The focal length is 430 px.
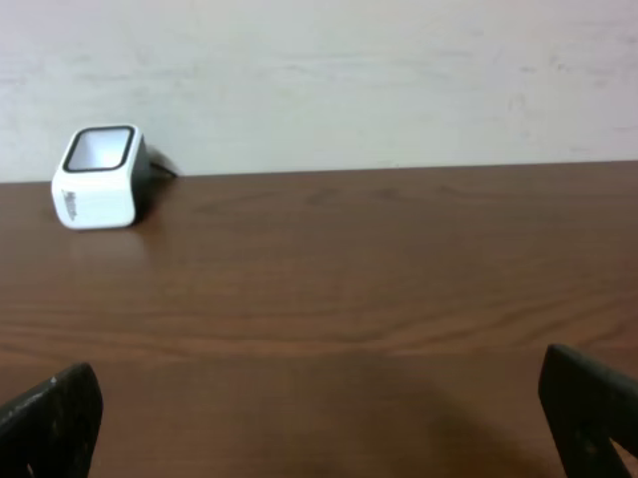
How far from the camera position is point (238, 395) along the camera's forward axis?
11.44 inches

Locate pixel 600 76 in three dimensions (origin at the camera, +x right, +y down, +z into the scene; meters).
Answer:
(0.361, -0.209, 0.556)

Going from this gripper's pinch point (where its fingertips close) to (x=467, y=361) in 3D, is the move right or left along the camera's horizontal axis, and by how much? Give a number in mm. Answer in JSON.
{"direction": "right", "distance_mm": 108}

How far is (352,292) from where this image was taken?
1.247ft

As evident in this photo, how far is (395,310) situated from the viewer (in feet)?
1.180

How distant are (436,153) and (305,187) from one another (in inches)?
7.61

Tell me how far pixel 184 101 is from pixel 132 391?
39.5 cm

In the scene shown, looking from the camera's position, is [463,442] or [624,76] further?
[624,76]

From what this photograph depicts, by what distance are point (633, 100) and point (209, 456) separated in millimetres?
655

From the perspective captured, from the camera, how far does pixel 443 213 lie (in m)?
0.501

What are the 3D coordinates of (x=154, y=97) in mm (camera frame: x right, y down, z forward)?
(-216, -186, 560)

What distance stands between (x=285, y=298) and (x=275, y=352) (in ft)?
0.208

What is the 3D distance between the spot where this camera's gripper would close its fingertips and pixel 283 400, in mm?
205

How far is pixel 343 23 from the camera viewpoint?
52.0 centimetres

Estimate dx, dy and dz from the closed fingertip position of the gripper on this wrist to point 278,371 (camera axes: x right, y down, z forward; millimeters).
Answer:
(-27, 60, 213)

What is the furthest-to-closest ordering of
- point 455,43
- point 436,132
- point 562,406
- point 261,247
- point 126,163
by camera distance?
point 436,132, point 455,43, point 126,163, point 261,247, point 562,406

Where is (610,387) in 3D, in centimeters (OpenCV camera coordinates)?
(5.0, 2.5, 7.4)

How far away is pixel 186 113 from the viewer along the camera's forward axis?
57.1 centimetres

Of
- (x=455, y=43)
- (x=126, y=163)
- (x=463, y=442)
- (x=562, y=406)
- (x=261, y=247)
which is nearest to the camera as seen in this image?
(x=562, y=406)

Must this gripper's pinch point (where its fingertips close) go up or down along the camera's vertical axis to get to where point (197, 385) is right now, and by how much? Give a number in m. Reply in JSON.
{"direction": "down", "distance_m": 0.068}

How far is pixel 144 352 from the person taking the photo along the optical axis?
325 millimetres

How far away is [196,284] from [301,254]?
0.348 ft

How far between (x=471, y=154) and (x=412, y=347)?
374mm

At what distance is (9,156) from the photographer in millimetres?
596

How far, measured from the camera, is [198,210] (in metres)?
0.524

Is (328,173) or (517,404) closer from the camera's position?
(517,404)

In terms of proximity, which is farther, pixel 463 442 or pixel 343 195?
pixel 343 195
